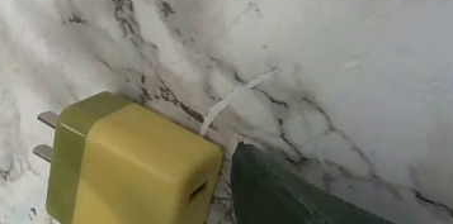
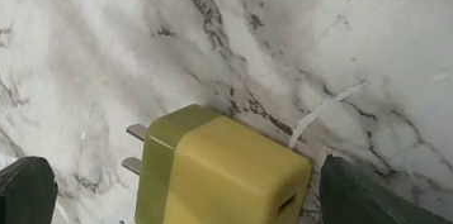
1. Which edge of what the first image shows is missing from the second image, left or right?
Right.
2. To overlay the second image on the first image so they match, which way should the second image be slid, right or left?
Left.
